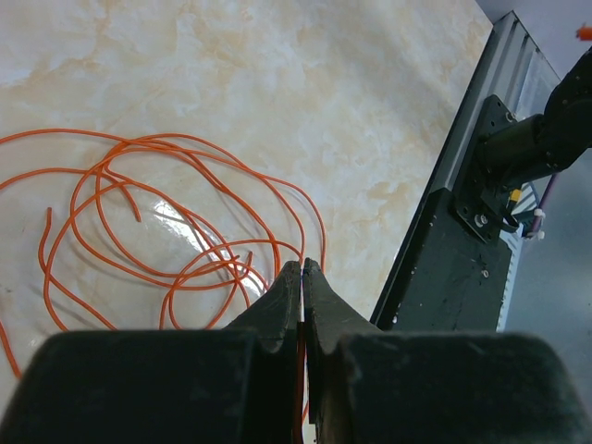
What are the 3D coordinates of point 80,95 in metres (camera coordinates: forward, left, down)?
(0.201, 0.123, -0.071)

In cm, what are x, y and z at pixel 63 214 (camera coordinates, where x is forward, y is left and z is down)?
(18.3, 12.2, -0.4)

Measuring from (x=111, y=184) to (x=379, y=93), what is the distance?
0.250 meters

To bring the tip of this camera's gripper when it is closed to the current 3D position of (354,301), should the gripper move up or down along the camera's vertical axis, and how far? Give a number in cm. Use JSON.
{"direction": "down", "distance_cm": 3.9}

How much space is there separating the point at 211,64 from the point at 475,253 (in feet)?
0.955

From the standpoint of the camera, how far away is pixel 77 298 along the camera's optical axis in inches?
6.75

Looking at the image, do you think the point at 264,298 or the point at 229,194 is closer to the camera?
the point at 264,298

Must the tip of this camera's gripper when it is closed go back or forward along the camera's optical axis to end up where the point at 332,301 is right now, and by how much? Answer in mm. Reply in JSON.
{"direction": "back", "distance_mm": 51}

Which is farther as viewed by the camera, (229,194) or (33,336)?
(229,194)

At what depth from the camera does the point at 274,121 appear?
267 mm

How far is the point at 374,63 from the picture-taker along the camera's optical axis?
1.136 ft

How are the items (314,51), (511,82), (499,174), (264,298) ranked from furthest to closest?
(511,82) → (499,174) → (314,51) → (264,298)

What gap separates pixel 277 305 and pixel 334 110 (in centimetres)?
24.1

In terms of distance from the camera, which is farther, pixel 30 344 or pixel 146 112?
pixel 146 112

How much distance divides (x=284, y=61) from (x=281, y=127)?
59 mm

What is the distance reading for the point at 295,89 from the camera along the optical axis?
0.286 m

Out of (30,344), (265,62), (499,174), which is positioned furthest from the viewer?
(499,174)

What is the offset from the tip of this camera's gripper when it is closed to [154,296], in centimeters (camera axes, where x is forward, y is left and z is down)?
(4.8, 8.1, 2.1)

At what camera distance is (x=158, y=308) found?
19.7 cm

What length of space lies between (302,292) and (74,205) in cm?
14.5

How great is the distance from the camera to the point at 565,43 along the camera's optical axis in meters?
0.555

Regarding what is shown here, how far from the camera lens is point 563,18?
53.2cm

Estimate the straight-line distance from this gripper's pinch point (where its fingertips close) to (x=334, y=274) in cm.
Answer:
11.9

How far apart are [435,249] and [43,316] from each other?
0.290 m

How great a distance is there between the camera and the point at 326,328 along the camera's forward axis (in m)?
0.079

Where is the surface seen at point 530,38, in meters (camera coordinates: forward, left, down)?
(0.566, -0.364, -0.292)

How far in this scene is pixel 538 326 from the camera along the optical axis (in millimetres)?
386
